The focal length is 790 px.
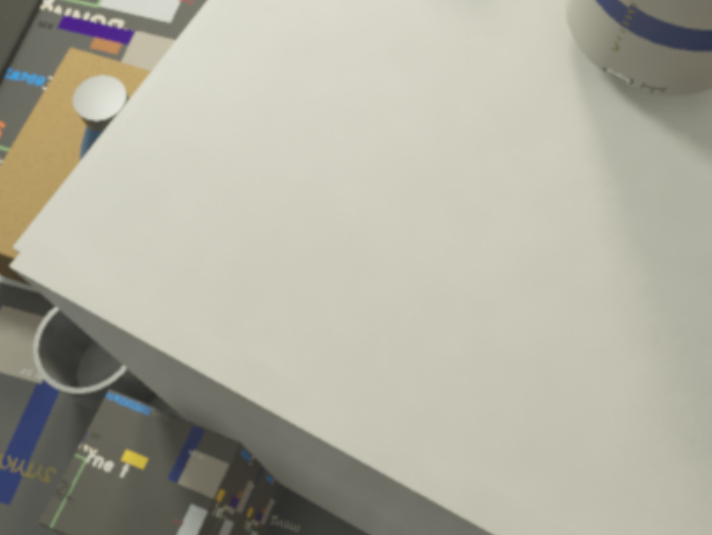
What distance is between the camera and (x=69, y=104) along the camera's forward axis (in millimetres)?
601

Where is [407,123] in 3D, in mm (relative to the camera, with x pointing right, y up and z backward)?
(17, 48, -264)

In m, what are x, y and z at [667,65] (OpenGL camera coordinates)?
(0.098, 0.064, -0.245)

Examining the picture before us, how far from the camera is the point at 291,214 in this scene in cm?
25.2

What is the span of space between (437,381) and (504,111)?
0.096 meters

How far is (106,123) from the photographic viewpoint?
0.459 meters

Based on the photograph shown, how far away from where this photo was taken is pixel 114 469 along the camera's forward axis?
384mm

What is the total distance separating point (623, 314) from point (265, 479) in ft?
0.997

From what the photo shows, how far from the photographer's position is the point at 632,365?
0.231 metres

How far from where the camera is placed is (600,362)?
23.2 cm

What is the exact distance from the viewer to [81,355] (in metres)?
0.596

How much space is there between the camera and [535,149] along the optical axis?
25.9cm

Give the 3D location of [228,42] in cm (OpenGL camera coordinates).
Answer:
(-4.4, 7.9, -27.8)

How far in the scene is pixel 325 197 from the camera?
25.4 cm
